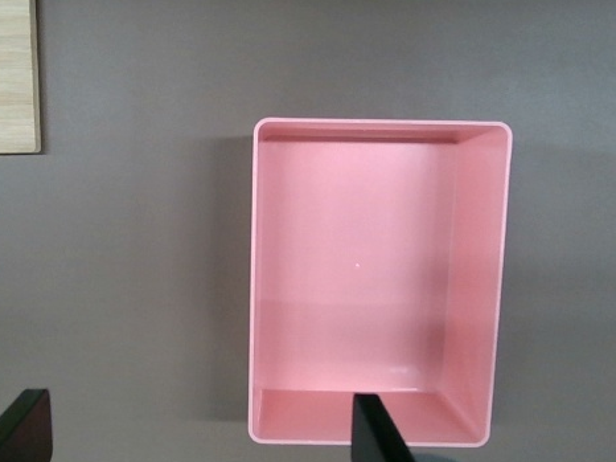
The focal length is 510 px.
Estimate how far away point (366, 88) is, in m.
0.57
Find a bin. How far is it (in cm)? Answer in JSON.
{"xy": [476, 282], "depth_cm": 53.0}
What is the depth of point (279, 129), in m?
0.53
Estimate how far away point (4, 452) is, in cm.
11.9
